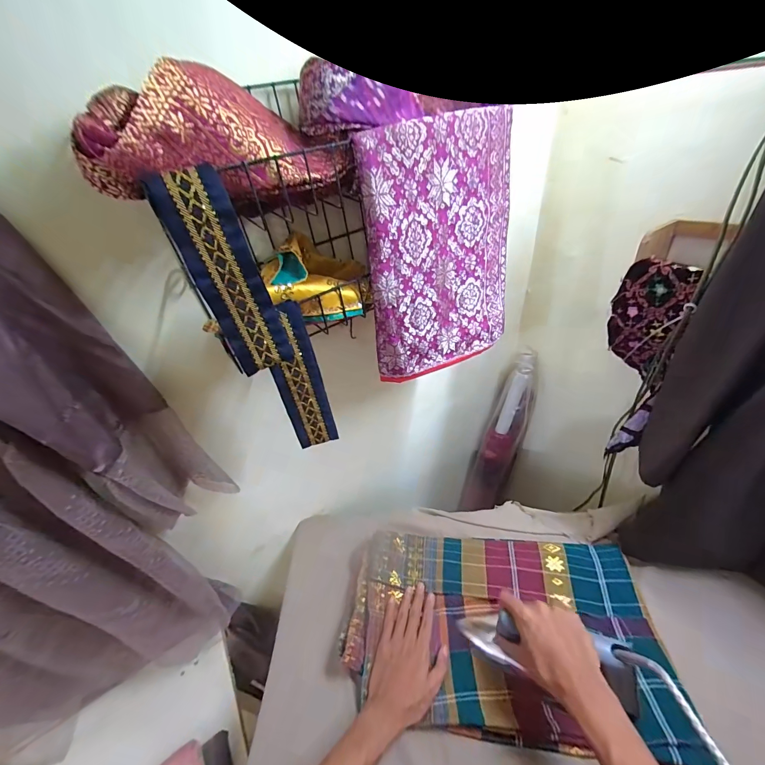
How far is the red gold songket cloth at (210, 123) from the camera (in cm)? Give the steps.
Edge pixels: (70, 135), (349, 148)
Real size ≈ 23.4 cm
Size in the image = √((349 - 70)² + (148 - 135)²) = 279 px
Focal length ≈ 340 px
Depth = focal length × real size / size in the image = 340 × 23.4 / 279 = 28.5 cm
